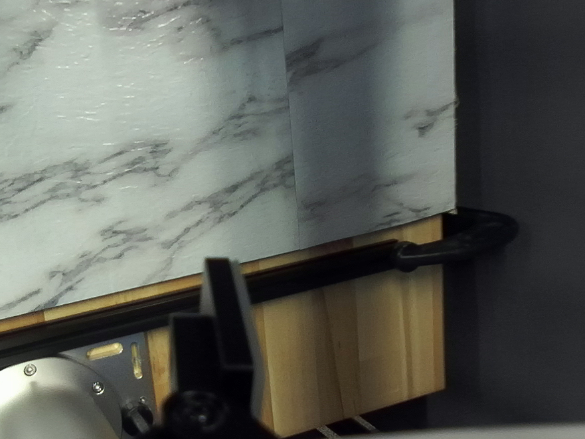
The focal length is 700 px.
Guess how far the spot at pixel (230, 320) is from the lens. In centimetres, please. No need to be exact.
That's 12 cm.
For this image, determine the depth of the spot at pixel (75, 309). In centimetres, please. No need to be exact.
Estimated at 50 cm.
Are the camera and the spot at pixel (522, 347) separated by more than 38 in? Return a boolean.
False
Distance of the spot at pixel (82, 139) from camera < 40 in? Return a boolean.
True
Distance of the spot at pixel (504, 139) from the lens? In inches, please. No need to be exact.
It's 26 in away.
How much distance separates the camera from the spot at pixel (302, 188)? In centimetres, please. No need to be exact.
The camera is 58 cm from the spot at pixel (302, 188).
